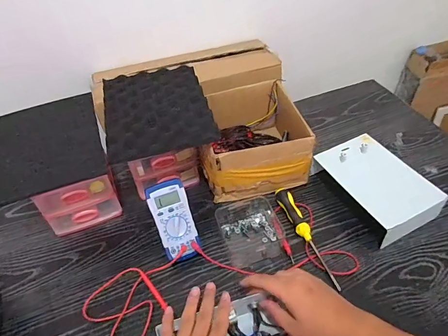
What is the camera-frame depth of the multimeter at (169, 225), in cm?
60.8
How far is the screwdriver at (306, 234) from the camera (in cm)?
61.8
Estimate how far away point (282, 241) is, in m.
0.582
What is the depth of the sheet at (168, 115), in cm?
66.2
